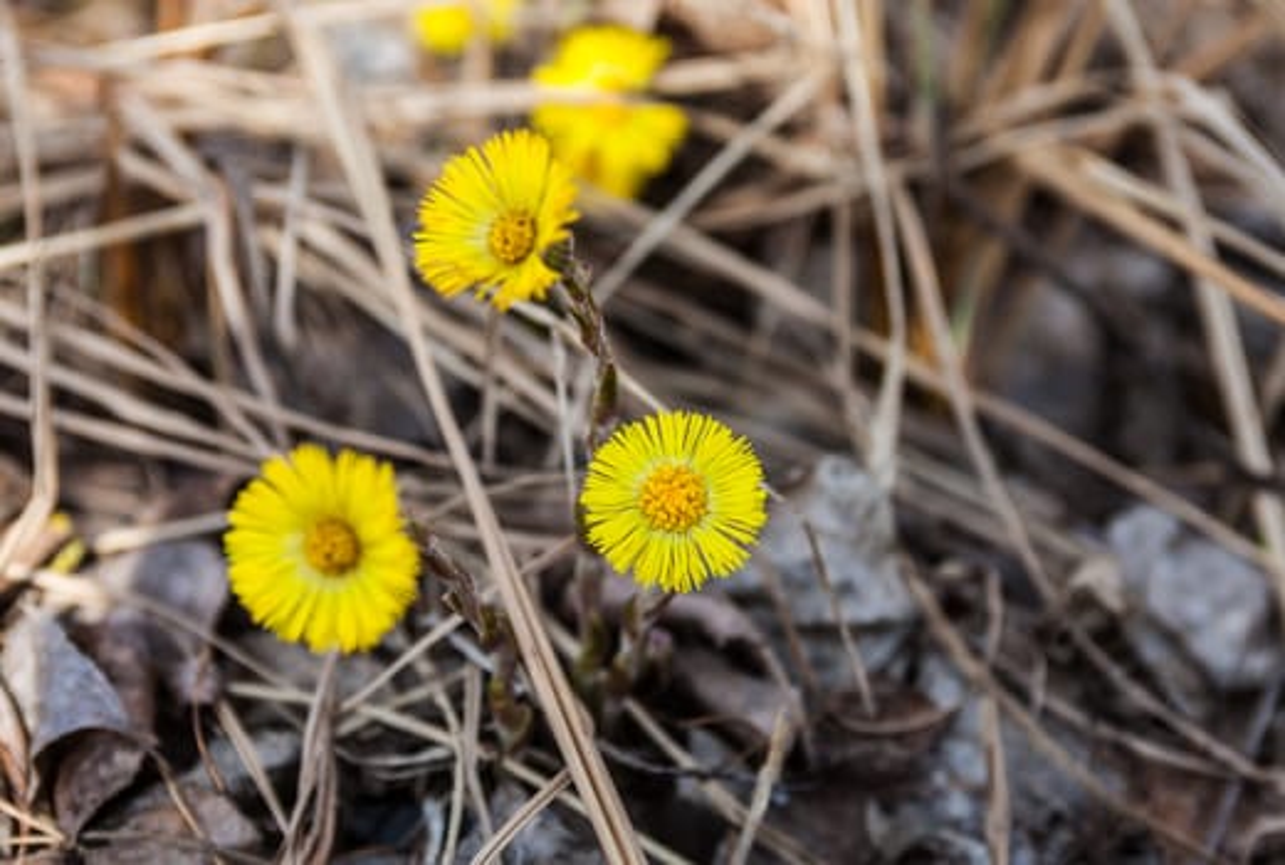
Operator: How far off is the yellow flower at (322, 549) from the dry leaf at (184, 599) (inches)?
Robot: 1.3 inches.
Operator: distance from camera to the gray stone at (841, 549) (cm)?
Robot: 24.6 centimetres.
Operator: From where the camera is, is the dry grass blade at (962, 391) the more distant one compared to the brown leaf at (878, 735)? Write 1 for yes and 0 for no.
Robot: 1
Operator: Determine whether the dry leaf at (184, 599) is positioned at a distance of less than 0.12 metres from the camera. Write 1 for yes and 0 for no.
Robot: 0
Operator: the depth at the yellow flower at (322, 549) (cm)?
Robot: 21.2 centimetres.
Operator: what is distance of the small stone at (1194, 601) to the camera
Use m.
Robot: 0.260 metres.
